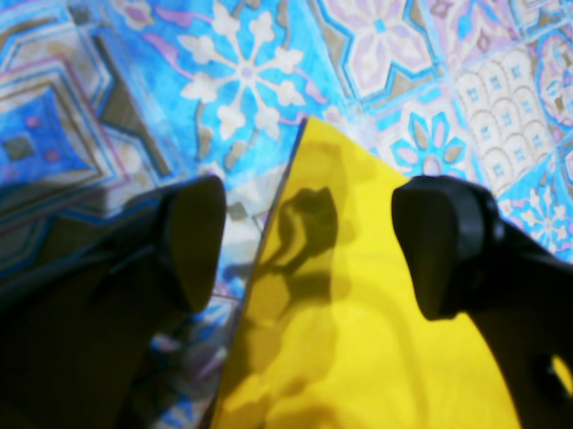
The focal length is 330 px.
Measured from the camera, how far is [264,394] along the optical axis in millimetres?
145

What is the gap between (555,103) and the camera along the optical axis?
245mm

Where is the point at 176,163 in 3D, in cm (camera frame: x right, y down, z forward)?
(-4.4, -2.1, 14.0)

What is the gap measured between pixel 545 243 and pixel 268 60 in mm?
243

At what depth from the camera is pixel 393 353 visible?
17.0cm

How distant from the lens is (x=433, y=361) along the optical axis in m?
0.18

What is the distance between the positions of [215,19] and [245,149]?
5.8 centimetres

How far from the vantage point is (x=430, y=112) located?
19.4cm

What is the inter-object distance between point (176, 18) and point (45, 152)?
0.07 metres

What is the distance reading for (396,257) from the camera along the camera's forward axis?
17.4 centimetres

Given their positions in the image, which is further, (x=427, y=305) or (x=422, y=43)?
(x=422, y=43)

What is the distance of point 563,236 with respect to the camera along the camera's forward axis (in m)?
0.24

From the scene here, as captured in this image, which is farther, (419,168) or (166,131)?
(419,168)

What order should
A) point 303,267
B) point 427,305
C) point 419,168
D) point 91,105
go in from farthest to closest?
point 419,168 → point 303,267 → point 91,105 → point 427,305

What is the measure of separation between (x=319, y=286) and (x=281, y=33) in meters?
0.12

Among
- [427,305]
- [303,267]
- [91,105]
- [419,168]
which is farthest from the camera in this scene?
[419,168]

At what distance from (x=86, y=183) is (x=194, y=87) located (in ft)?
0.19

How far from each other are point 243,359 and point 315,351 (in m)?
0.04

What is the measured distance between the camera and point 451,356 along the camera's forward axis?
0.18m

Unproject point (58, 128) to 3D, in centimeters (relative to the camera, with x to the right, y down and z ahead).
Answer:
(-8.1, -3.0, 12.6)

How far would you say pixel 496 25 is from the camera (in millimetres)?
221

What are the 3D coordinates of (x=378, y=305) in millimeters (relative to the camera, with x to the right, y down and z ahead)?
(49, 49, 168)
